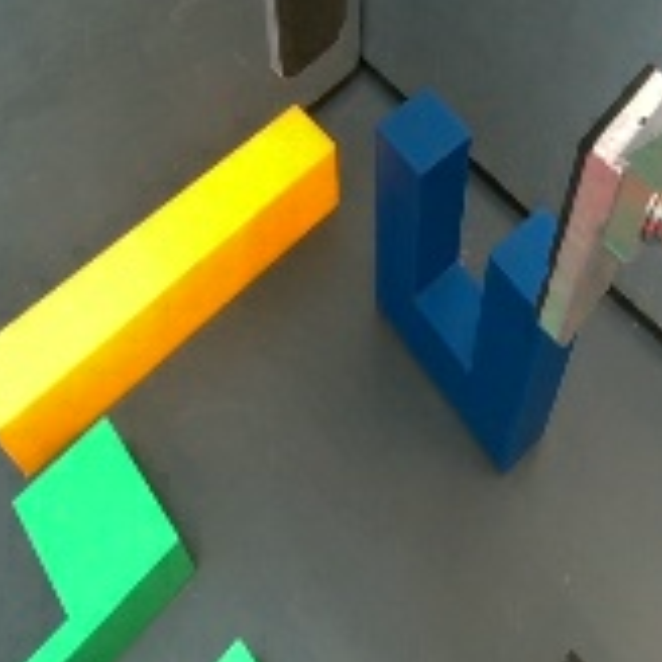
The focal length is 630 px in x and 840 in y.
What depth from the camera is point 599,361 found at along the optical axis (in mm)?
330

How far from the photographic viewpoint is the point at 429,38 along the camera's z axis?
405 mm

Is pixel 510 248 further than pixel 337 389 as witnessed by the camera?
No

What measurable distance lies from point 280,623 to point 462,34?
0.921 ft

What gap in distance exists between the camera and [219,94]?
15.30 inches

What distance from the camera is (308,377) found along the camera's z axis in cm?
33.5

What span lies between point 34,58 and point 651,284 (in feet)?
1.118

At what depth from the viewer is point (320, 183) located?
364 mm

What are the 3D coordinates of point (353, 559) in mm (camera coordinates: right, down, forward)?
(10, 78, 293)

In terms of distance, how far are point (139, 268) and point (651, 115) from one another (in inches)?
10.64

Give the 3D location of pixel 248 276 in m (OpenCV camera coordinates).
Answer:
(-0.046, -0.023, 0.361)

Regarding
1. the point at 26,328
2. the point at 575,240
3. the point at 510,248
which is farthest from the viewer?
the point at 26,328

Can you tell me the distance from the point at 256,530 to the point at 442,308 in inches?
4.64

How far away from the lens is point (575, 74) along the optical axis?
1.141 ft

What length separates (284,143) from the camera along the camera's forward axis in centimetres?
35.9

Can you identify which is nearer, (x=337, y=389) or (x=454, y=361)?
(x=454, y=361)

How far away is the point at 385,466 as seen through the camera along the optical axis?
31.1 cm

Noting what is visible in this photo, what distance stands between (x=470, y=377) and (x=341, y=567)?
0.088 m

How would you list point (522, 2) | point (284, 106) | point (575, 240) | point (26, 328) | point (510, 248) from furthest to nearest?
1. point (284, 106)
2. point (522, 2)
3. point (26, 328)
4. point (510, 248)
5. point (575, 240)

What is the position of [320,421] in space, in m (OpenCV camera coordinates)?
(-0.005, 0.034, 0.324)

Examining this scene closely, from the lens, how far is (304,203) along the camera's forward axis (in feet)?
1.188

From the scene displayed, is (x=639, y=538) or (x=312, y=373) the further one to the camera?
(x=312, y=373)
